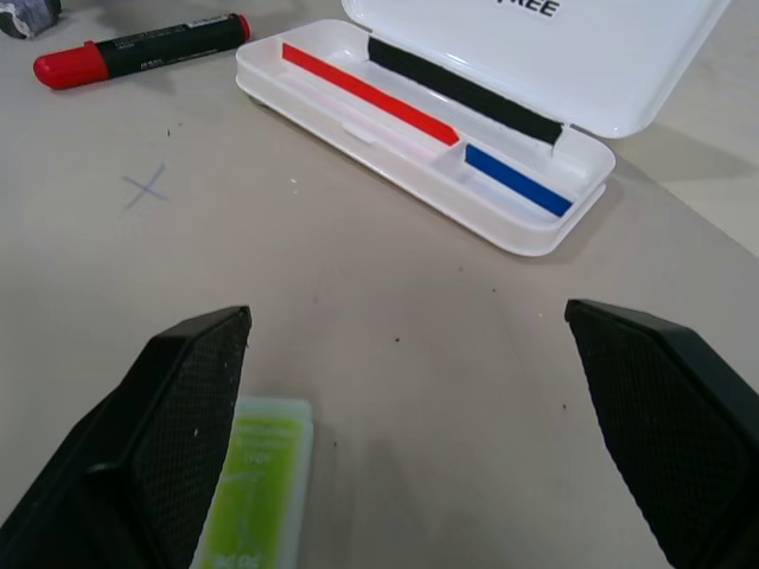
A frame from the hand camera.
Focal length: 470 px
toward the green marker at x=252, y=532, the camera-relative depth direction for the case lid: closer
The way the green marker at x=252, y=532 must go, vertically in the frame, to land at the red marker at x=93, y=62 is up.
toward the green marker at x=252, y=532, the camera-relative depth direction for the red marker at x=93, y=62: closer
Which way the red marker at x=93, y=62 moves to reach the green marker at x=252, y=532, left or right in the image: right.
